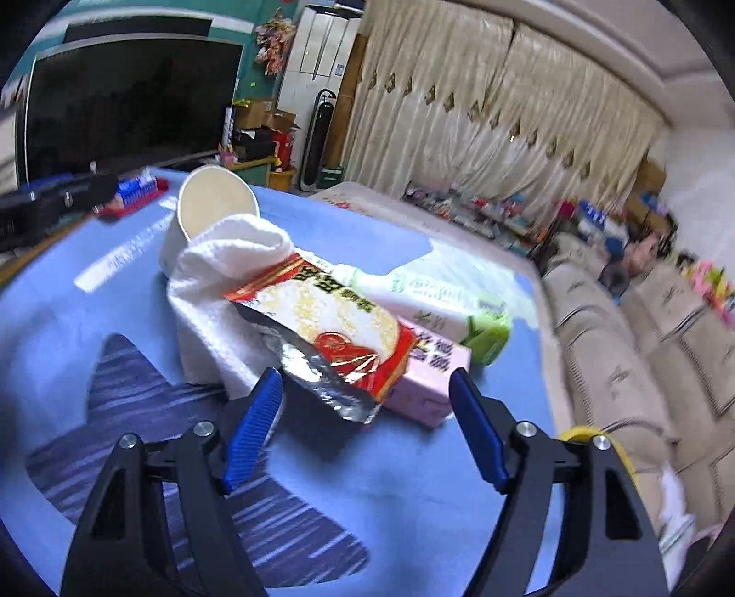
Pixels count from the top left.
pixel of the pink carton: <427, 377>
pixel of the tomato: not in this picture
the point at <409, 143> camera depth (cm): 238.4
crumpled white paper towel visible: YES
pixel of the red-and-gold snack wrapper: <331, 340>
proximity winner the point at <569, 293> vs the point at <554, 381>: point at <554, 381>
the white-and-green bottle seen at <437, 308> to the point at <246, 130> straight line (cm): 207.4
